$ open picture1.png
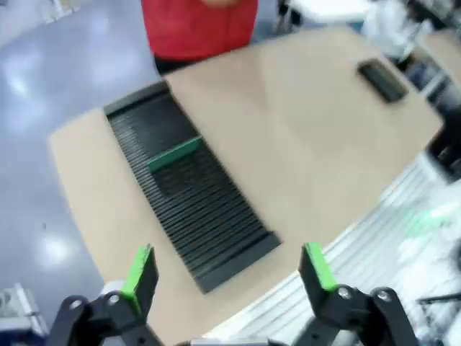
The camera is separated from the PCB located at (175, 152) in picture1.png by 52.8 cm.
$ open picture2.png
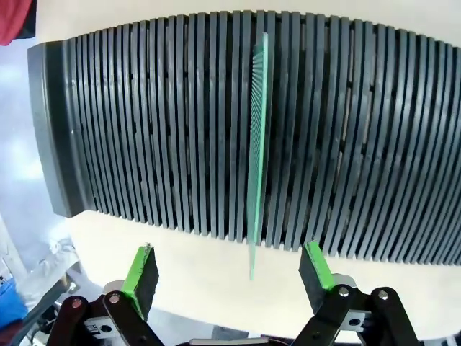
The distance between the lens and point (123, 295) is 9.6 cm.
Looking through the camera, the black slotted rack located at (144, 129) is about 20.1 cm away.
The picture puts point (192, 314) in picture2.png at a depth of 31.4 cm.
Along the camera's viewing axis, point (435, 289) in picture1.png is 62.7 cm out.
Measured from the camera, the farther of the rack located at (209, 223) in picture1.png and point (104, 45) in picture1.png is point (104, 45) in picture1.png.
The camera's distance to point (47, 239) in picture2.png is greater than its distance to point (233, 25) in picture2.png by 180.4 cm.
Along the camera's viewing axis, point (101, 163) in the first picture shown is 55.4 cm out.
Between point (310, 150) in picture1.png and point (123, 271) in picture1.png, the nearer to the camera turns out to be point (123, 271) in picture1.png.
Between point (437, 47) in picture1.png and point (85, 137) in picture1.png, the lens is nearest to point (85, 137) in picture1.png.
